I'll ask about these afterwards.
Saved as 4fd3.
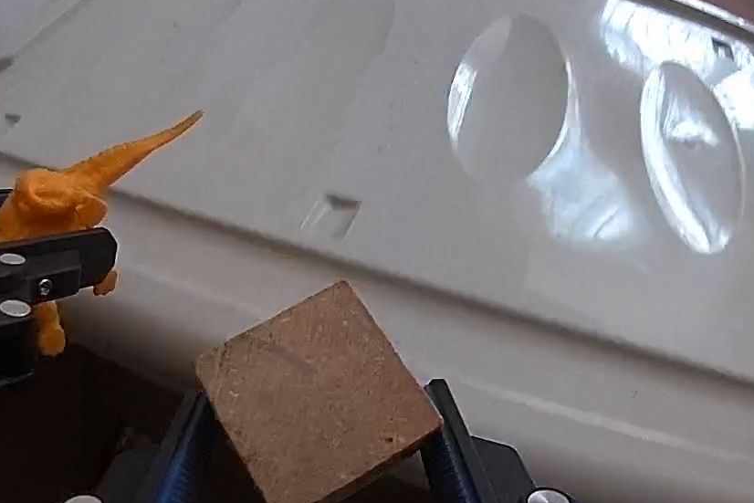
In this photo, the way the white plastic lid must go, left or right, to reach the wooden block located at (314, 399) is left.
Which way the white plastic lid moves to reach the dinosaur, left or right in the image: left.
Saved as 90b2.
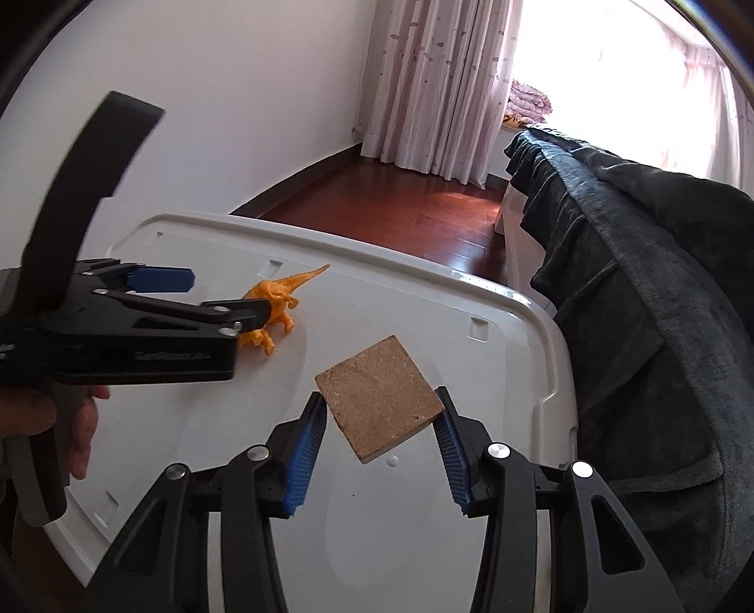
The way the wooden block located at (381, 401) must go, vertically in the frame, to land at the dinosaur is up.
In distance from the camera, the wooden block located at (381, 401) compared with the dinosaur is closer.
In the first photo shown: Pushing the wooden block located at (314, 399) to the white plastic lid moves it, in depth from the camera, farther
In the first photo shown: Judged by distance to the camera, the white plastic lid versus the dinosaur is farther.
